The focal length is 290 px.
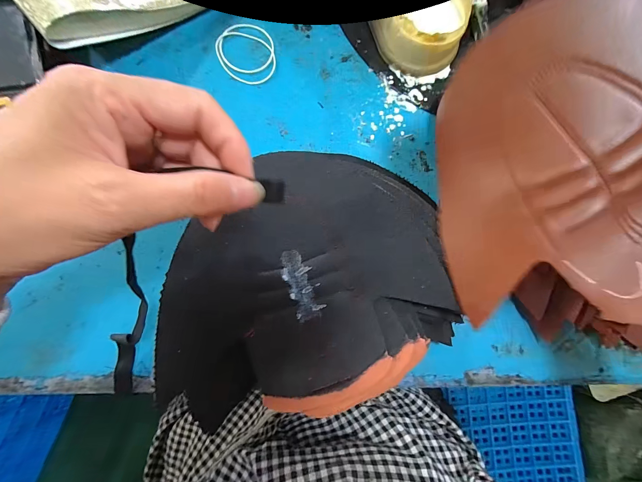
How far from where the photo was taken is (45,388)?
8.95 inches

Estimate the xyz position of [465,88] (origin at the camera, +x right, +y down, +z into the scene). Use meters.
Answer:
(0.096, -0.101, 0.193)

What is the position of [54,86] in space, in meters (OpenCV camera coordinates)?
(-0.095, -0.055, 0.103)

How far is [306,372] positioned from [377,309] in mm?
65

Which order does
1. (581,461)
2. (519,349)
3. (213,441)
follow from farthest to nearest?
(581,461), (213,441), (519,349)

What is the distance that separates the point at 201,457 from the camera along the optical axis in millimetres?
349

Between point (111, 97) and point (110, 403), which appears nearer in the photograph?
point (111, 97)

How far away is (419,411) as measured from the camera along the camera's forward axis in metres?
0.32

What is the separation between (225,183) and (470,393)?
76.7 centimetres

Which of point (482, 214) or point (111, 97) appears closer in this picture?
point (111, 97)

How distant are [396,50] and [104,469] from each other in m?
1.21

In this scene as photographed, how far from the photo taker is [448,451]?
0.28 m

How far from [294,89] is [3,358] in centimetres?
33.0

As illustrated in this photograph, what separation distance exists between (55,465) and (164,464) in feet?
2.71

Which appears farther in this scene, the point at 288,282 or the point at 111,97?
the point at 288,282

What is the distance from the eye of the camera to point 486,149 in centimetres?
19.0

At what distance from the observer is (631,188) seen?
16.6 centimetres

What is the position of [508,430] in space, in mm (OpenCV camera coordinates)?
(427, 432, 663)

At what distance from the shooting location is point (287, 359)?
0.20 metres

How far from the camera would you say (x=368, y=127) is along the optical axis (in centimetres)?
28.6

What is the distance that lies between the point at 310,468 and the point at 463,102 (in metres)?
0.30

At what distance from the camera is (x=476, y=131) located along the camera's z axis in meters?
0.19

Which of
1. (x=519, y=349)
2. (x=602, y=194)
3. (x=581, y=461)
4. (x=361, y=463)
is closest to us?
(x=602, y=194)
